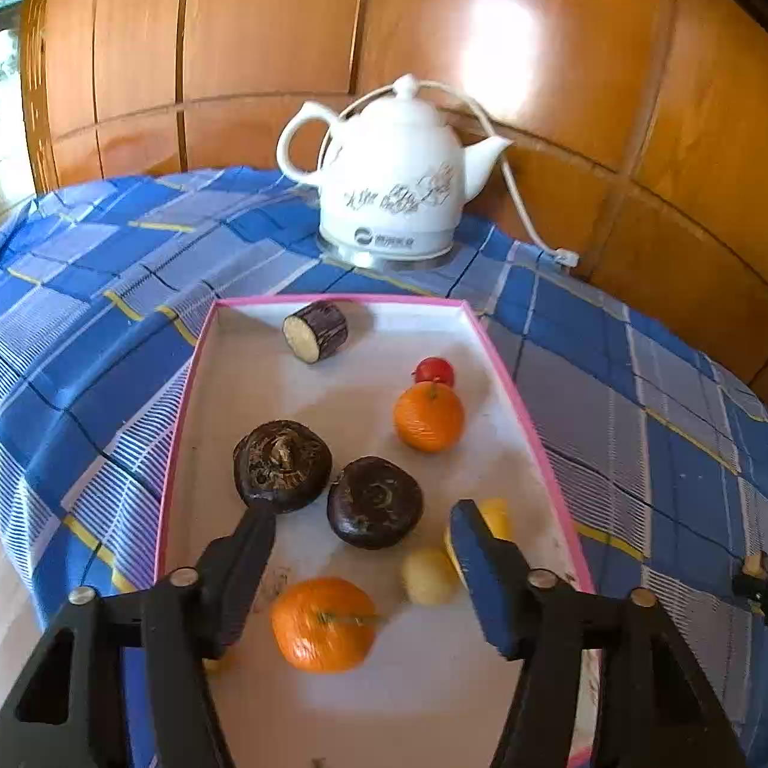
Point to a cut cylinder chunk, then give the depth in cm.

column 316, row 331, 22.0 cm

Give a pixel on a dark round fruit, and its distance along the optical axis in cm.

column 374, row 502, 15.8 cm

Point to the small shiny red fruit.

column 433, row 369

